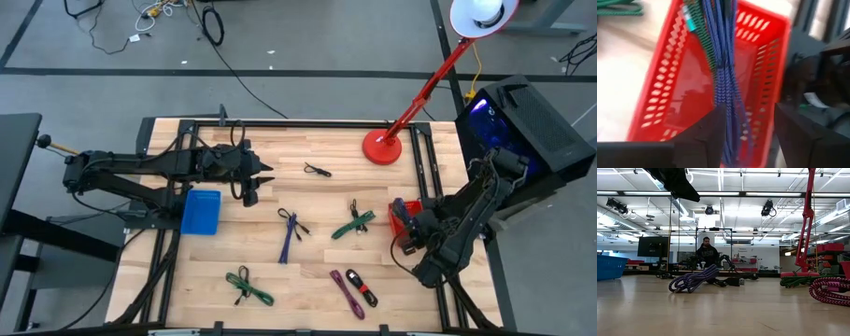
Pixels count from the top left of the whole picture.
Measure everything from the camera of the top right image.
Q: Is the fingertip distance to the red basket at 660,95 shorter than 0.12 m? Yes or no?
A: yes
